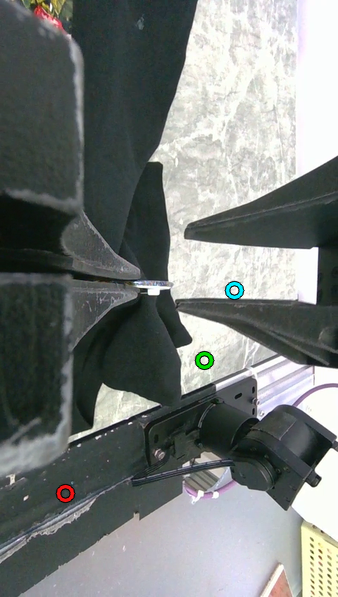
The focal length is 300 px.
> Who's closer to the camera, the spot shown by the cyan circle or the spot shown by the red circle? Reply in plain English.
The spot shown by the red circle is nearer the lens.
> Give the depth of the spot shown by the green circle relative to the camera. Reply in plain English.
Estimated at 401 mm.
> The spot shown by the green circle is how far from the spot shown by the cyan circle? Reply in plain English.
~107 mm
